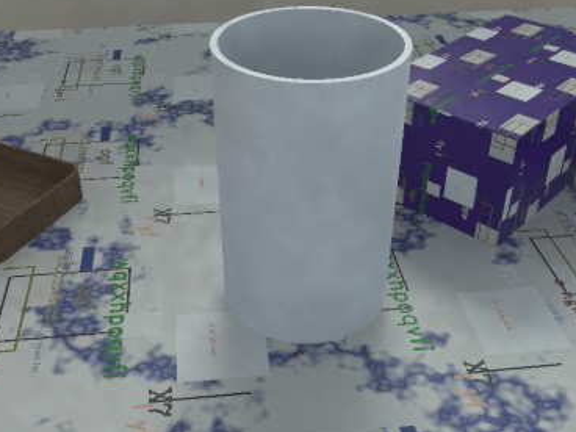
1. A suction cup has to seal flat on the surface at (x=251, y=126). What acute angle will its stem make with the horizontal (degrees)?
0
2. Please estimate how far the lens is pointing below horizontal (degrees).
35
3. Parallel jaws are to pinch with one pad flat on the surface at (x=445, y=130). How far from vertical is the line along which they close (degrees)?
90
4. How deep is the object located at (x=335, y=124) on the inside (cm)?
14.5
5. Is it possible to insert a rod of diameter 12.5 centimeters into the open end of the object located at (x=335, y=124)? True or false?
False
